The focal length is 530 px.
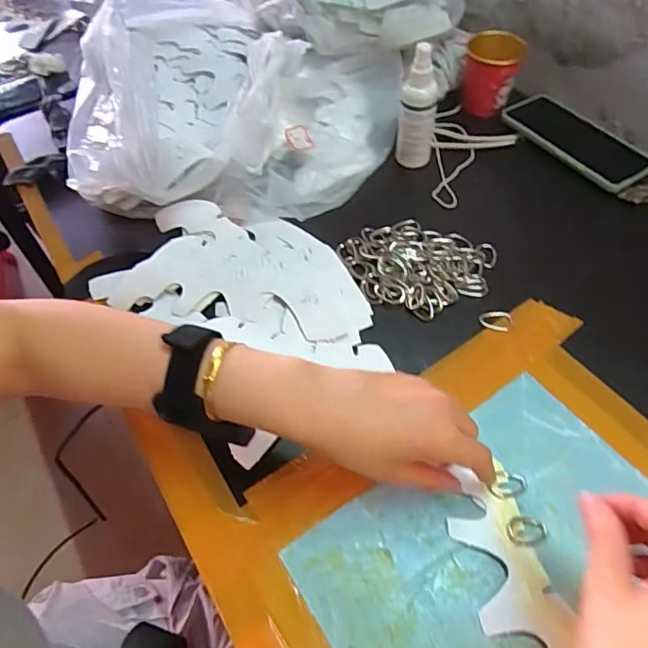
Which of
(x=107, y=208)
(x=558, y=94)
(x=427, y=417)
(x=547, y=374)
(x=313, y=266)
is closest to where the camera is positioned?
(x=427, y=417)

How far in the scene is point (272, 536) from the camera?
15.11 inches

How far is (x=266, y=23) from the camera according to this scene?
2.013 ft

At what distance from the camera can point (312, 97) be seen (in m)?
0.604

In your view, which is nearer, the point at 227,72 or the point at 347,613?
the point at 347,613

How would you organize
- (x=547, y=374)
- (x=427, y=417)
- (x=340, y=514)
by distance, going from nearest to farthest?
(x=427, y=417)
(x=340, y=514)
(x=547, y=374)

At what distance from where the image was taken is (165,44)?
0.625 m

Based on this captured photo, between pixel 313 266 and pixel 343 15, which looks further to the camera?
pixel 343 15

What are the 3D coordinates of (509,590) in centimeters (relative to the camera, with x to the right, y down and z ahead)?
(12.1, 17.5, 35.5)

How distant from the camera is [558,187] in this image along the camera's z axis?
1.940 ft

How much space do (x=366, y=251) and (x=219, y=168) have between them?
0.574 feet

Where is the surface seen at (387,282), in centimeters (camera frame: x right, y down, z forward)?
(6.0, -4.0, 50.6)

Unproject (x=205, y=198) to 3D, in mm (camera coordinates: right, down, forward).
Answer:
(-124, -132, 552)

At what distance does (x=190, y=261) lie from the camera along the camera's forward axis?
511 mm

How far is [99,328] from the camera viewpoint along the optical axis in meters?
0.340

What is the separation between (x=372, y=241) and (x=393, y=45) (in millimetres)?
252

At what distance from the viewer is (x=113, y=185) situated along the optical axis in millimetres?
546

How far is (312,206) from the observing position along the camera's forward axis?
569 millimetres

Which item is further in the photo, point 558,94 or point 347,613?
point 558,94

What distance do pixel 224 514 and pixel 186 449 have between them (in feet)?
0.192

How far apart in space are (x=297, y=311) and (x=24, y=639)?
30.3 cm

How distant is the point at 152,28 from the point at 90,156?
19.2cm

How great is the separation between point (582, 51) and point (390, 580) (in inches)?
22.72
